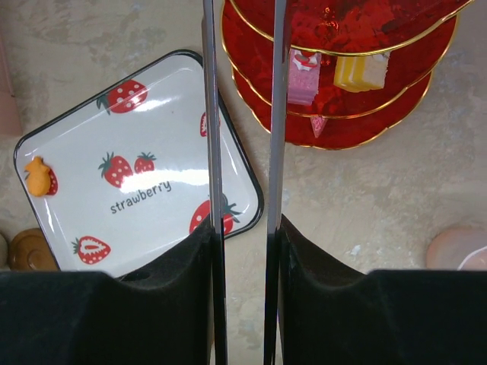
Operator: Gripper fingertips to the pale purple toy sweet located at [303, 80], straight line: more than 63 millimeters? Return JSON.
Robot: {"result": true}
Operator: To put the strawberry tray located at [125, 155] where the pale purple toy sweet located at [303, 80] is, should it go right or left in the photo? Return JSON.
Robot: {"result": "right"}
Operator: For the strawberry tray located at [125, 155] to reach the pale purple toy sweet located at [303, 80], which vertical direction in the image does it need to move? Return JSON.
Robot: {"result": "up"}
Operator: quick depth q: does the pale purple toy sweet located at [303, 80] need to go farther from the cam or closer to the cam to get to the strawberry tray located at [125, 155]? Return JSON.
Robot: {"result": "farther"}
